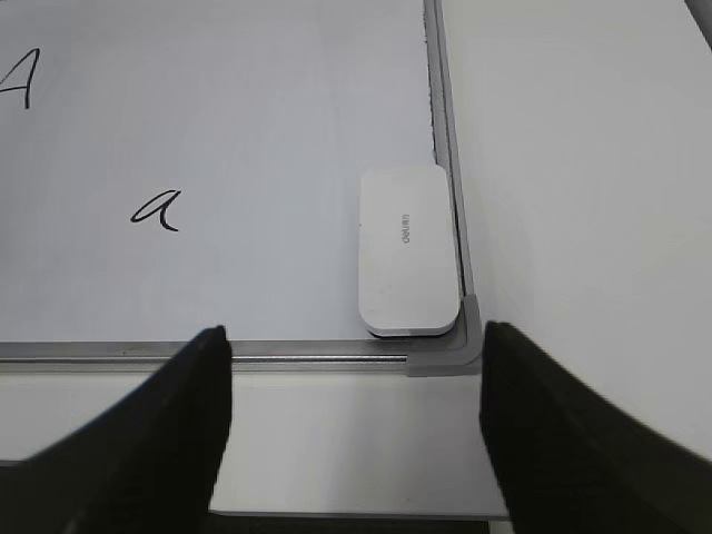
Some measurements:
Query: Depth check: is the spot at pixel (284, 248) in front of the spot at pixel (142, 160) from the camera's point of view?
Options: No | Yes
Result: Yes
Query: Depth check: is the spot at pixel (676, 477) in front of the spot at pixel (651, 38) from the camera's point of view?
Options: No | Yes
Result: Yes
Query: Depth check: is the spot at pixel (577, 274) in front of the spot at pixel (122, 214) from the camera's point of view?
Options: No | Yes
Result: Yes
Query: What distance separates the spot at pixel (122, 214) from the spot at pixel (577, 274)?
Options: 46.6 centimeters | 23.7 centimeters | 16.9 centimeters | 33.2 centimeters
Result: 33.2 centimeters
Query: Is the spot at pixel (231, 224) in excess of 26 centimeters from the lens?
Options: Yes | No
Result: Yes
Query: what is distance between the spot at pixel (284, 248) and the spot at pixel (676, 477)
Options: 15.9 centimeters | 7.5 centimeters | 3.5 centimeters | 33.5 centimeters
Result: 33.5 centimeters
Query: how far the spot at pixel (231, 224) from the spot at pixel (651, 38)
Options: 41.2 centimeters | 20.1 centimeters | 9.8 centimeters
Result: 41.2 centimeters
